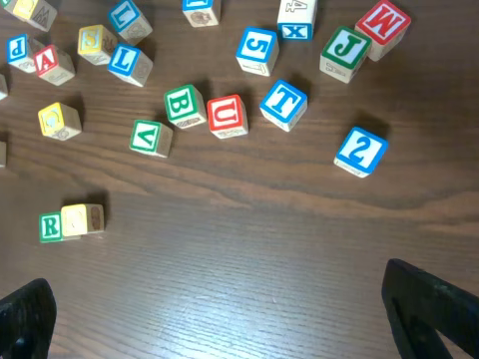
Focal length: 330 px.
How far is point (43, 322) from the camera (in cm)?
9.0
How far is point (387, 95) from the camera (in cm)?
27.9
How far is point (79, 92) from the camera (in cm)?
37.9
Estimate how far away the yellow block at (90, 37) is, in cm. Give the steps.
True span ≈ 2.9 cm
Endpoints: (90, 26), (90, 52)
Span in the image = 52 − 26 = 26 px
Distance from the camera = focal length × true span / span in the image = 330 × 2.9 / 26 = 36.8 cm
